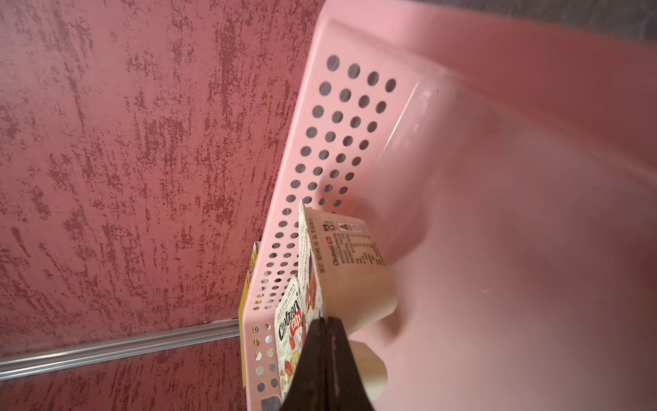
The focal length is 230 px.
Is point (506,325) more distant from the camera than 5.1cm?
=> Yes.
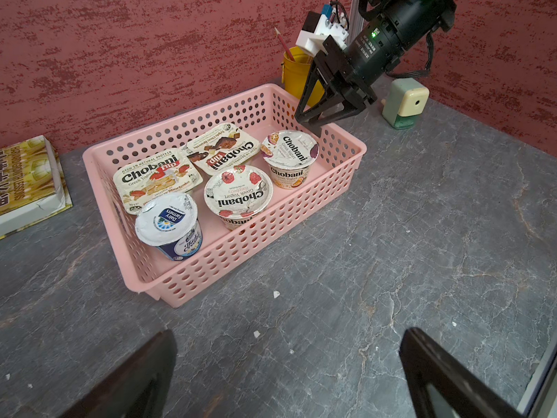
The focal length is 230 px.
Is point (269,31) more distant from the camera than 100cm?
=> No.
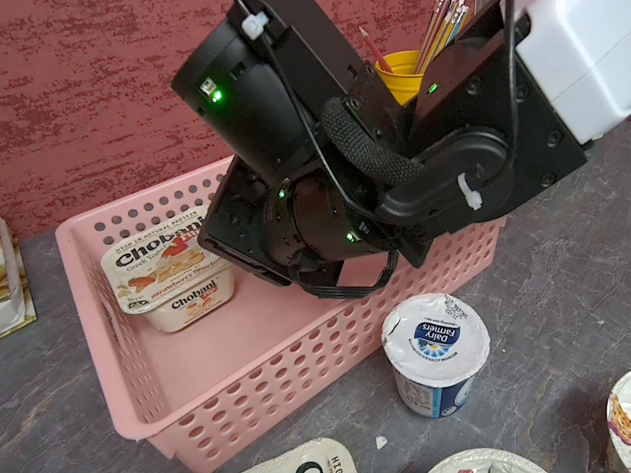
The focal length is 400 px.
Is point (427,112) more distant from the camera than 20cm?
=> No.
